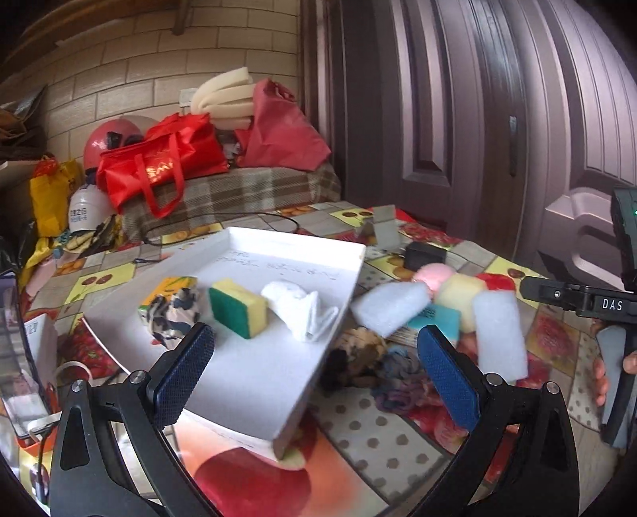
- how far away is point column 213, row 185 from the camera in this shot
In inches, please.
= 26.4
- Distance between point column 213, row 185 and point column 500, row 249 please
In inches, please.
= 31.8
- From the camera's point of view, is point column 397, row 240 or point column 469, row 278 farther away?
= point column 397, row 240
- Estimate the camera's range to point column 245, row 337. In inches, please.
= 9.0
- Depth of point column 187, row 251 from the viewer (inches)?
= 13.2
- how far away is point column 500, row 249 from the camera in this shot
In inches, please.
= 18.7
